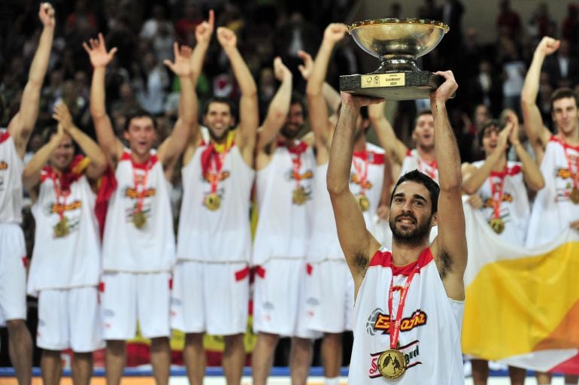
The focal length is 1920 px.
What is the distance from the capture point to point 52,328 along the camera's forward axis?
16187 mm

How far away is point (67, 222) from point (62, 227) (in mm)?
68

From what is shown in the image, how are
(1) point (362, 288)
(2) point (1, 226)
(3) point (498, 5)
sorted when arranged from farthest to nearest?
(3) point (498, 5), (2) point (1, 226), (1) point (362, 288)

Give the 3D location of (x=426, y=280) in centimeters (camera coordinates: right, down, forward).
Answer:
(72, 46, 998)

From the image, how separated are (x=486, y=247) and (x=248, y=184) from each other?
2.20 meters

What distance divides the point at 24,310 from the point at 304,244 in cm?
255

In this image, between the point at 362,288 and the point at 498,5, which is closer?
the point at 362,288

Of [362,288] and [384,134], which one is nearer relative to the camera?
[362,288]

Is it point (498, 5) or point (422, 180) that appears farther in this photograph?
point (498, 5)

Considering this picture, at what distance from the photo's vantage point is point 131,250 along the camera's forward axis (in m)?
16.3

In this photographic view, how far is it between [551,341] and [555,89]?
10.1 m

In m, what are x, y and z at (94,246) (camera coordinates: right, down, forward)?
(-1.69, 0.47, 16.58)

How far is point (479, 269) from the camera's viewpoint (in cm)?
1717

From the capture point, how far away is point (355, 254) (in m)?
10.5

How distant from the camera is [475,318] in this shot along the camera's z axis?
1708 centimetres

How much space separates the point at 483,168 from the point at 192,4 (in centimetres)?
1585

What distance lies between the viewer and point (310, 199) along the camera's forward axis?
17.1m

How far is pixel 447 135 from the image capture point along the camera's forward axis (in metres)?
9.67

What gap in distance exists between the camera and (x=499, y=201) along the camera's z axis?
1716 cm

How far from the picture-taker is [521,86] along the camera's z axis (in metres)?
27.3

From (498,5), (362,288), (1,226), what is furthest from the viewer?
(498,5)

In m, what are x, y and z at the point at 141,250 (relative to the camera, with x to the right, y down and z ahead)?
(-1.26, 0.50, 16.37)

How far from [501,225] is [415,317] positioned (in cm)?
746
